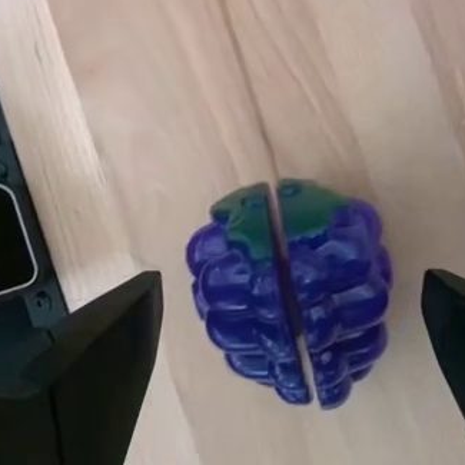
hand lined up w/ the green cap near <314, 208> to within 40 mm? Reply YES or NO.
YES
